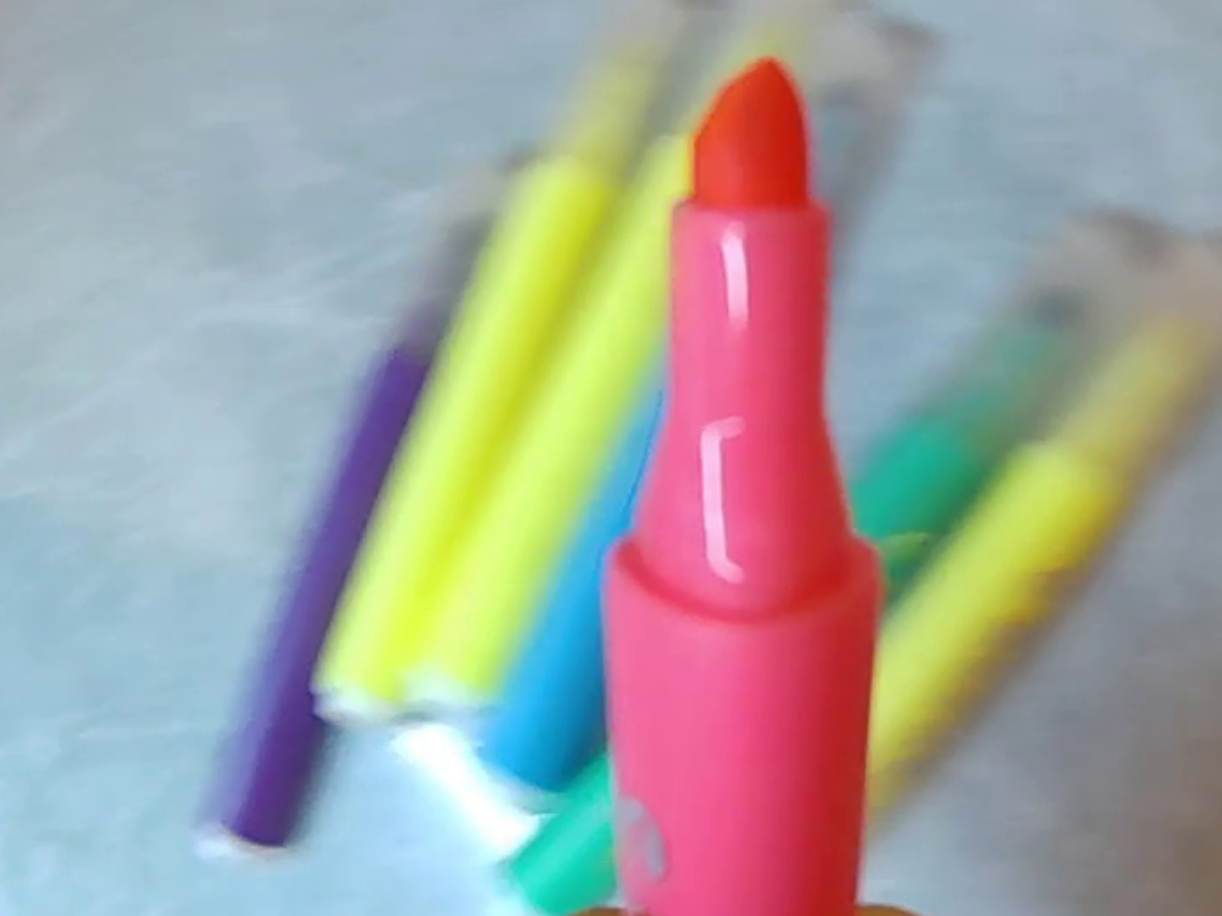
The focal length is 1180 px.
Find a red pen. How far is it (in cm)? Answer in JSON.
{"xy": [743, 590], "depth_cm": 5.6}
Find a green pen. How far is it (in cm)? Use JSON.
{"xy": [920, 478], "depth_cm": 15.6}
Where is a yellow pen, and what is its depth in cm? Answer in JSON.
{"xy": [534, 263], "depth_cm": 18.5}
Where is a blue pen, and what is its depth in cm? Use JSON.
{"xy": [541, 737], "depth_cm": 16.3}
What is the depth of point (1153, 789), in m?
0.14
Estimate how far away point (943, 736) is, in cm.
15.5
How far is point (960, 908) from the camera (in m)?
0.15
